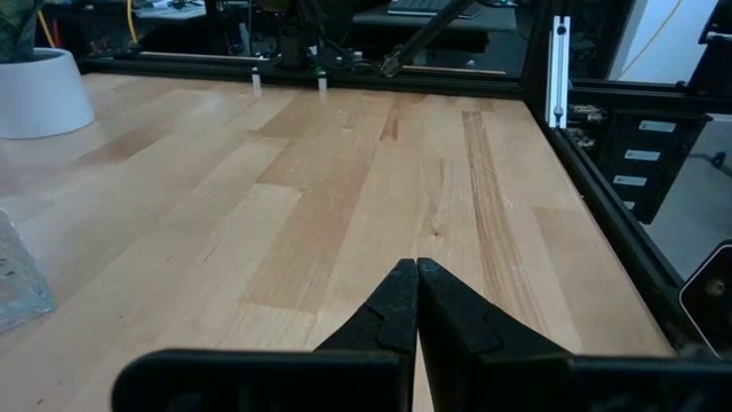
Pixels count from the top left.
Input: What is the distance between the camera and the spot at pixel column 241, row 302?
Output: Depth: 21 cm.
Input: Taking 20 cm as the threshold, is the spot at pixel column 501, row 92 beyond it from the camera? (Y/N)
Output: Y
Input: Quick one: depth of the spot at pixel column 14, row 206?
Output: Somewhere near 29 cm.
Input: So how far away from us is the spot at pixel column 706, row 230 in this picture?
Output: 173 cm.
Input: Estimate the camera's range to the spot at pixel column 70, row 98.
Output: The spot at pixel column 70, row 98 sits about 41 cm away.
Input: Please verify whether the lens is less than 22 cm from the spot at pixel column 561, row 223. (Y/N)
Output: N
